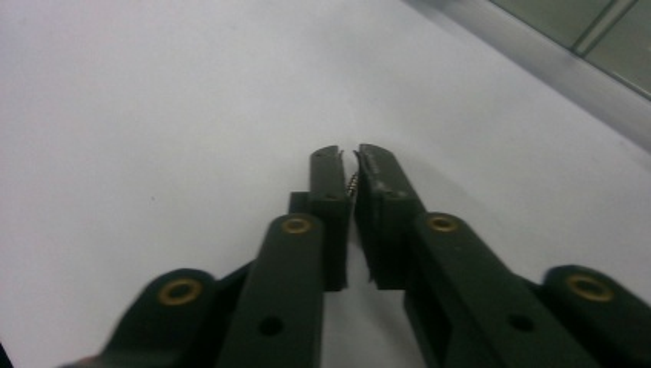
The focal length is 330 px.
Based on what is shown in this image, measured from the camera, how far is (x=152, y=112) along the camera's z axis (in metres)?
0.13

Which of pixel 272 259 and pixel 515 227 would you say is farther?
pixel 515 227

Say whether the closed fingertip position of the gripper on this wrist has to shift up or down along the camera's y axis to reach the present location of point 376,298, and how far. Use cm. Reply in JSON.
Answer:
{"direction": "down", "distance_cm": 2.9}

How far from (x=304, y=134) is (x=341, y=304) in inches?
2.31

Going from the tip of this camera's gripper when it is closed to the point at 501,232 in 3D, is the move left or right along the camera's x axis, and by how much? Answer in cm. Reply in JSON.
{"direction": "right", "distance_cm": 4.5}

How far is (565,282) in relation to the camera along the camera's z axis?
2.31 inches

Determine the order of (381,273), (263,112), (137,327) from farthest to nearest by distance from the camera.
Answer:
(263,112) > (381,273) > (137,327)

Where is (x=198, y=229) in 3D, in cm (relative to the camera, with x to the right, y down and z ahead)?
(-4.4, 1.6, 11.5)

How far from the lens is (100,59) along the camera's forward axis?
140 mm

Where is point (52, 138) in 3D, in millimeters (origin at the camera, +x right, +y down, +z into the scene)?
(-109, -18, 133)

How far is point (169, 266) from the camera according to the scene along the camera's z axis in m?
0.11

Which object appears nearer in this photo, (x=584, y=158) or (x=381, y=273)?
(x=381, y=273)

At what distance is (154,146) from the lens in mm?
126

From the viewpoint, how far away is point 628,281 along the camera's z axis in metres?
0.09

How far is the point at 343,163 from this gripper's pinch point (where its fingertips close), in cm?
1.6

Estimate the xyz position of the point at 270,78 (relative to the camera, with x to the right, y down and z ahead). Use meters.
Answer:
(-0.021, -0.040, 0.127)

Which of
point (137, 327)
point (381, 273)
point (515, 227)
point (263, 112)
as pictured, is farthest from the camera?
point (263, 112)

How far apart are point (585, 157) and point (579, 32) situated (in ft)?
0.13

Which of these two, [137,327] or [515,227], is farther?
[515,227]

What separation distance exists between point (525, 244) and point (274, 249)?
0.08 m

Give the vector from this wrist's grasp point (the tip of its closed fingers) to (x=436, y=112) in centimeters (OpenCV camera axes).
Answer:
(3.0, -3.1, 0.3)

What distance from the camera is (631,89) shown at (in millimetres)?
107

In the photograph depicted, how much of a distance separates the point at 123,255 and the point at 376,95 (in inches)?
4.17

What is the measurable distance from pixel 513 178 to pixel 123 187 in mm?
136

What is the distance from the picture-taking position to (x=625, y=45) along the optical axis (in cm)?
10.8

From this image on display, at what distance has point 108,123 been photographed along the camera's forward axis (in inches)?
5.18
